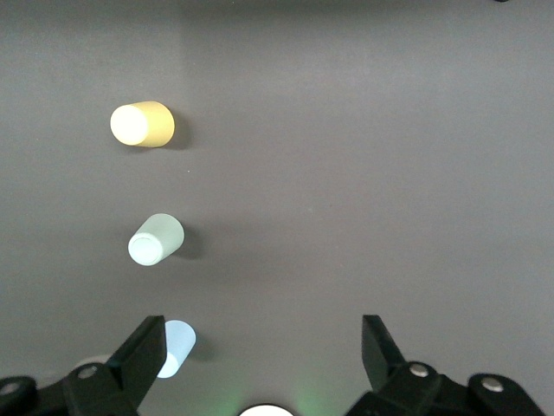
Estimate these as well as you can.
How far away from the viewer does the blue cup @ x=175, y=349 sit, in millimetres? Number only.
592
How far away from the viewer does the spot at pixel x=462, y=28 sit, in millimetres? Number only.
518
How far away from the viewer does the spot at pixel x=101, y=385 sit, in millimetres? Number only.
101
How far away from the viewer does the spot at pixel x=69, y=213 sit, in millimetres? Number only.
606
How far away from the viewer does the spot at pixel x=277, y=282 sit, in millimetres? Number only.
635
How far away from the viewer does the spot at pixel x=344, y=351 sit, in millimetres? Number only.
673
